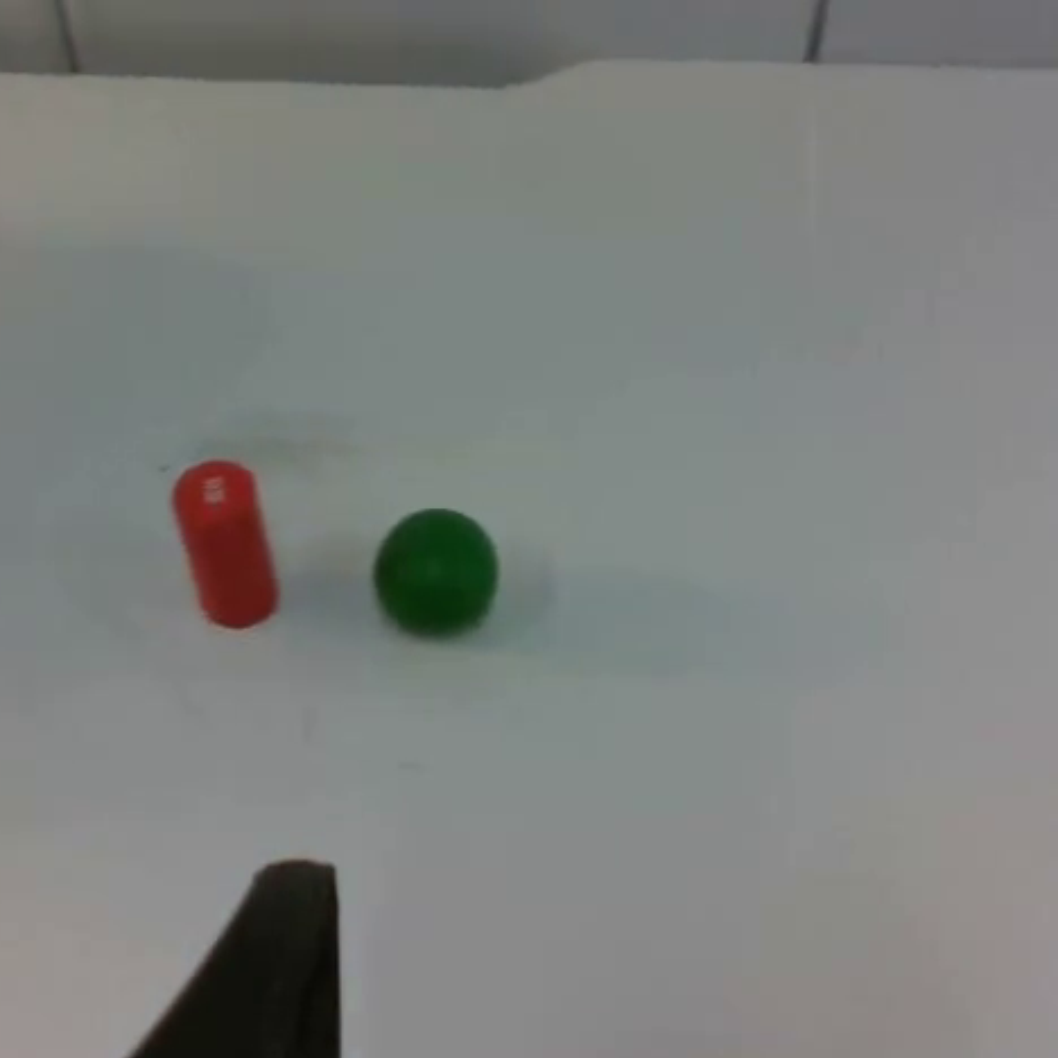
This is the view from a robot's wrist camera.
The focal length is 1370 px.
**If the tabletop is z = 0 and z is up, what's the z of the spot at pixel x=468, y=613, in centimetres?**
About 1.7 centimetres.

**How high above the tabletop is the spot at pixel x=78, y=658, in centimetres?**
About 0.0 centimetres.

